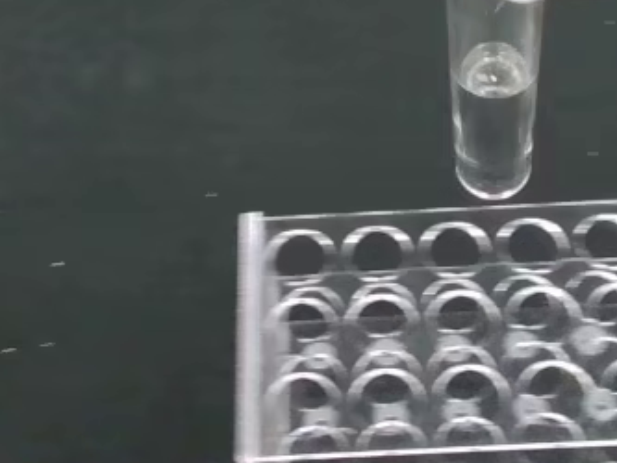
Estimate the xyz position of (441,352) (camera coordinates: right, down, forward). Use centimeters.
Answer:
(4.7, 4.3, 40.0)

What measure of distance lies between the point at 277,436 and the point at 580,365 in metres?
0.110

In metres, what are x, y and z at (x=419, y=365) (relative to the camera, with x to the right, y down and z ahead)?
(0.039, 0.047, 0.397)

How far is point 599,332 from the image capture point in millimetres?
399

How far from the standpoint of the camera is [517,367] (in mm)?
396

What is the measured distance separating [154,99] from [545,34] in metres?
0.172

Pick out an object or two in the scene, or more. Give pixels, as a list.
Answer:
- clear glass test tube [495,106]

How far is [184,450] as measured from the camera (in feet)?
1.300

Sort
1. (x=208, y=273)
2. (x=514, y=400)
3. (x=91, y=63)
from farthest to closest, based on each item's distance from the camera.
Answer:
1. (x=91, y=63)
2. (x=208, y=273)
3. (x=514, y=400)

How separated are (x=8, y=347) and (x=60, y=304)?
23 mm

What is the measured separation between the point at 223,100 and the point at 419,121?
0.084 m

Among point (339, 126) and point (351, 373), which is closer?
point (351, 373)

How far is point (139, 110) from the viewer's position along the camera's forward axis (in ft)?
1.576

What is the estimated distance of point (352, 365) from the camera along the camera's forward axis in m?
0.400

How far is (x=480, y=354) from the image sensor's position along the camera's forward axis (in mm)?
399

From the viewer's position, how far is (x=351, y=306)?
40.6cm

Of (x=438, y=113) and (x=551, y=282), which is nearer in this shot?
(x=551, y=282)

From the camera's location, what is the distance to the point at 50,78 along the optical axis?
1.619 feet
